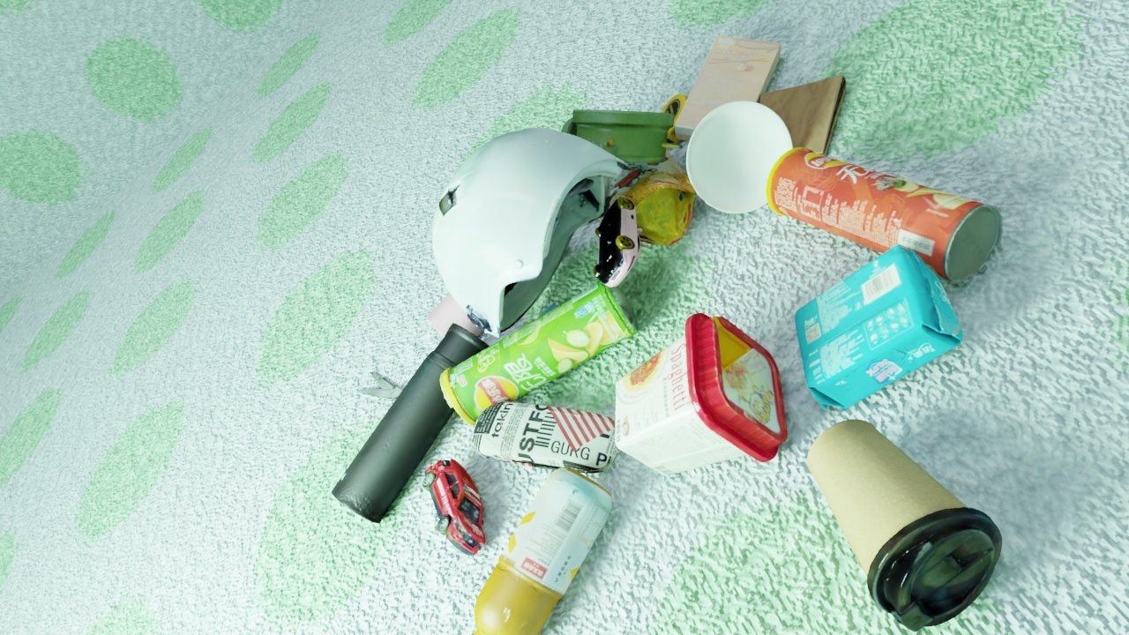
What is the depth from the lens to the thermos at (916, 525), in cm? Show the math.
Opposite edges: (808, 452), (982, 589)
Actual size parallel to the image plane: about 15.7 cm
Size in pixels = sqrt((982 - 808)^2 + (589 - 452)^2) = 221 px
Focal length: about 810 px
Distance from the camera = focal length * actual size / size in pixels = 810 * 15.7 / 221 = 57.5 cm
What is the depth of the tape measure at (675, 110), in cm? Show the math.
Opposite edges: (676, 94), (666, 147)
Actual size parallel to the image plane: about 7.0 cm
Size in pixels = sqrt((676 - 666)^2 + (147 - 94)^2) = 54 px
Distance from the camera = focal length * actual size / size in pixels = 810 * 7.0 / 54 = 105.0 cm
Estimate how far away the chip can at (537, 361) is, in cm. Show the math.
Opposite edges: (446, 403), (621, 304)
Actual size parallel to the image plane: about 22.0 cm
Size in pixels = sqrt((621 - 446)^2 + (403 - 304)^2) = 201 px
Distance from the camera = focal length * actual size / size in pixels = 810 * 22.0 / 201 = 88.7 cm
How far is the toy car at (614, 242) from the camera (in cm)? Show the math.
Opposite edges: (620, 197), (615, 287)
Actual size parallel to the image plane: about 9.6 cm
Size in pixels = sqrt((620 - 615)^2 + (287 - 197)^2) = 90 px
Distance from the camera = focal length * actual size / size in pixels = 810 * 9.6 / 90 = 86.4 cm
